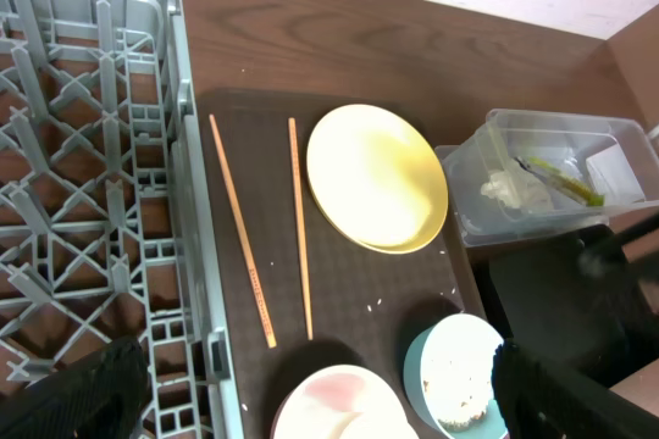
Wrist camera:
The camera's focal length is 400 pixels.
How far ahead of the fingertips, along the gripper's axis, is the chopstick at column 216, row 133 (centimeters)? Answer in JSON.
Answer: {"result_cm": 33.0}
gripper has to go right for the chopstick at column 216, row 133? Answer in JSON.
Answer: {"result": false}
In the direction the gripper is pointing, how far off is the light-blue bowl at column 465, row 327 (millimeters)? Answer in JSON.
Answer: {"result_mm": 260}
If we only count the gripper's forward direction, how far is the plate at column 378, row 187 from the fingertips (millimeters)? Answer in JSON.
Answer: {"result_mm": 364}
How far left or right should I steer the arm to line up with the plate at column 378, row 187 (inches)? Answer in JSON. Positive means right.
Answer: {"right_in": 2.9}
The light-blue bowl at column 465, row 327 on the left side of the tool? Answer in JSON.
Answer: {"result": false}
